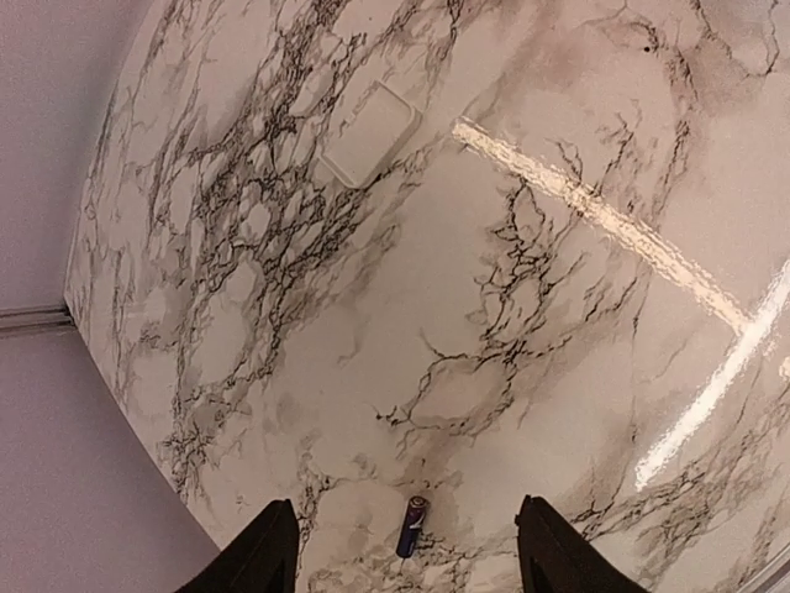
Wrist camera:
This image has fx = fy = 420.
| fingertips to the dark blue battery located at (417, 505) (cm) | 13.7 |
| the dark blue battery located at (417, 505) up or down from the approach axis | down |
